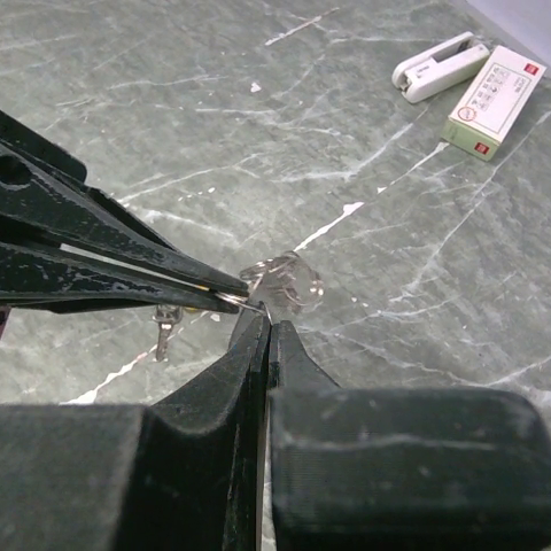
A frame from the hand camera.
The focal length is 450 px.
What would the coordinates of the silver key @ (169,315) be in the camera's reference frame (x right, y down, z forward), in centimeters? Answer: (-10.5, 3.7, 39.1)
